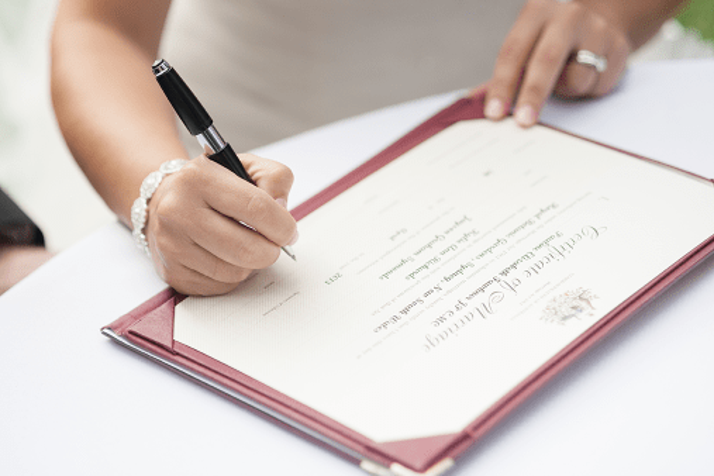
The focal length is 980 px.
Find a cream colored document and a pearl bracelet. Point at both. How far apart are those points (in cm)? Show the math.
Cream colored document: pixel (452, 276), depth ~ 50.0 cm
Pearl bracelet: pixel (145, 197), depth ~ 54.8 cm
Offset across the image ~ 16.8 cm
Depth offset = 54.8 - 50.0 = 4.8 cm
Distance = sqrt(offset across the image**2 + depth offset**2) = sqrt(16.8**2 + 4.8**2) = 17.5 cm
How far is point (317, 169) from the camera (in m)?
0.623
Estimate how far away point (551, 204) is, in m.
0.541
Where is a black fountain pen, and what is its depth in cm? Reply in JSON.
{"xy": [200, 124], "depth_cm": 51.2}
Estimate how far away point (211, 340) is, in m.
0.487
